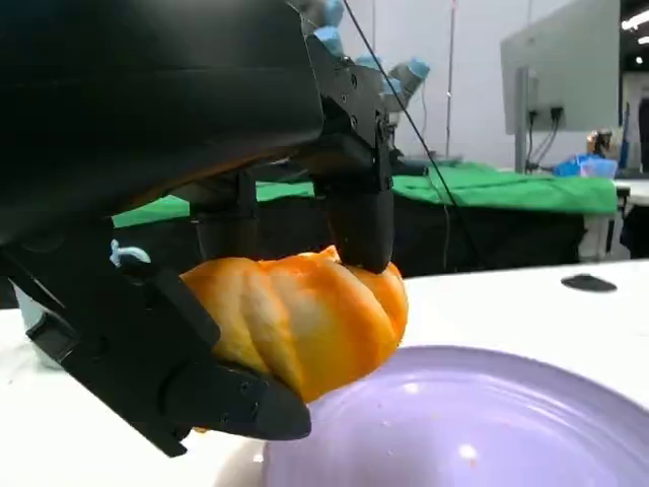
Figure out whether the surface at <178, 224> or the surface at <457, 64> is nearer the camera.
Of the surface at <457, 64> and the surface at <178, 224>, the shallower in depth is the surface at <178, 224>.
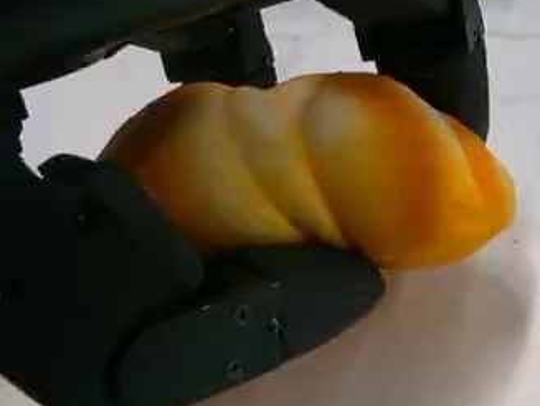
Figure out whether the surface at <392, 243> or the surface at <76, 127> is nearer the camera.
Of the surface at <76, 127> and the surface at <392, 243>, the shallower in depth is the surface at <392, 243>.
